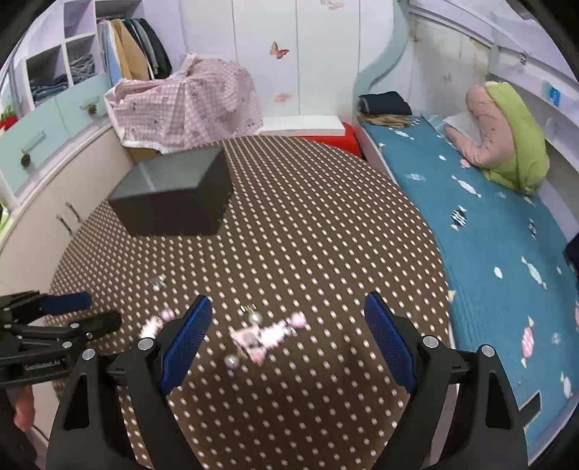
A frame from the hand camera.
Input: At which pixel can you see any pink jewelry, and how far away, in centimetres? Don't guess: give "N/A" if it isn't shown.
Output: (266, 336), 16.7 cm
